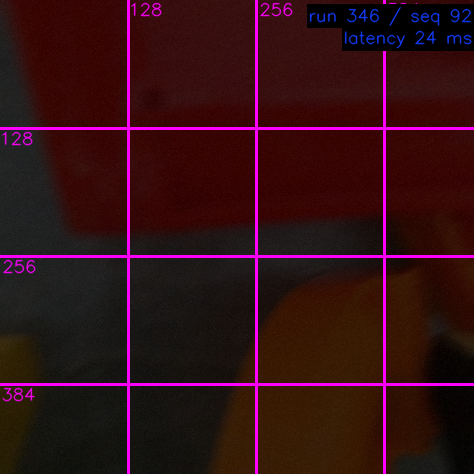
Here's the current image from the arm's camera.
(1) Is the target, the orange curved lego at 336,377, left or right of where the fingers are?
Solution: Right
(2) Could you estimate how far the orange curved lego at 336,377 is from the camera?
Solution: 7 cm
